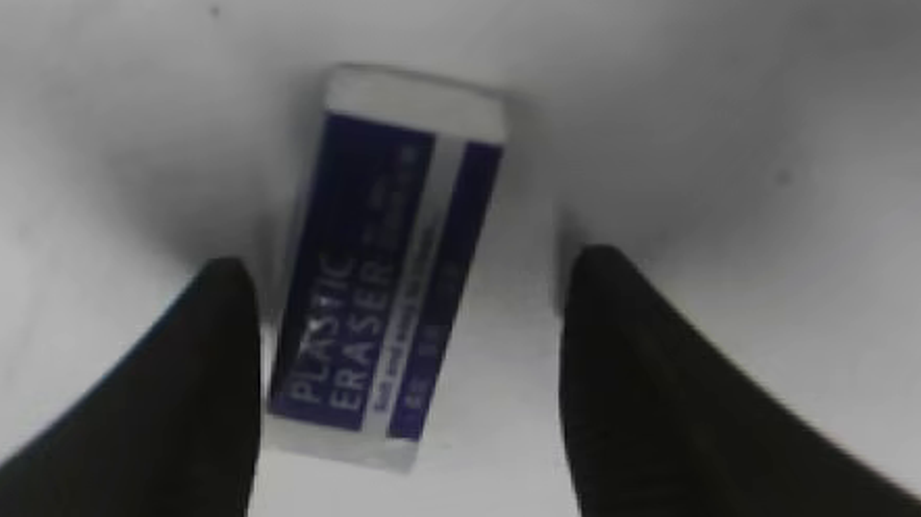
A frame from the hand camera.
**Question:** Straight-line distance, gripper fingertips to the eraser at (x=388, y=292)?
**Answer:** Approx. 1 centimeter

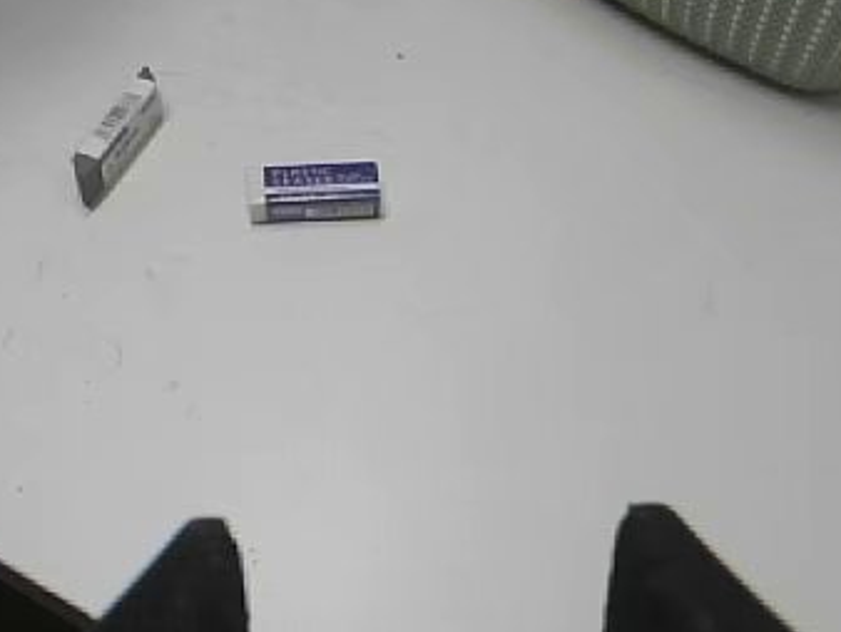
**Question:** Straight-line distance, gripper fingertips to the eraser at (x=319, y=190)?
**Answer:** Approx. 33 centimeters

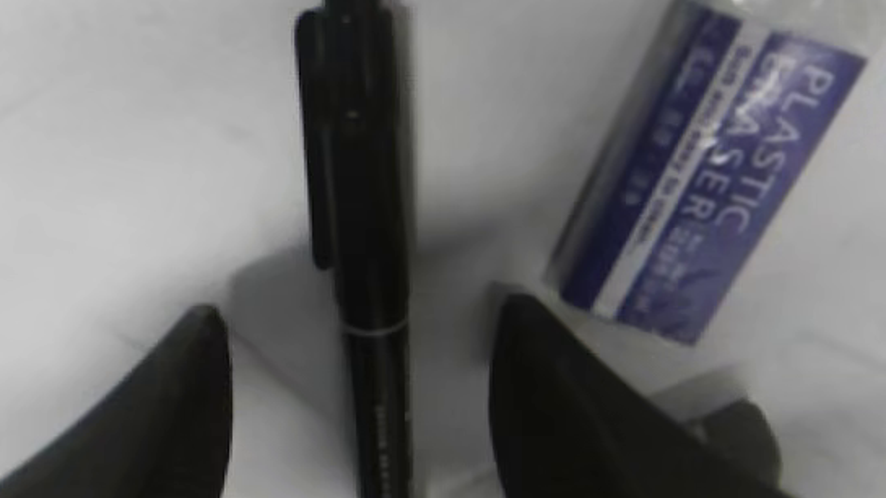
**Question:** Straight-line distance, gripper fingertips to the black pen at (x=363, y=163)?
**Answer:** Approx. 4 centimeters

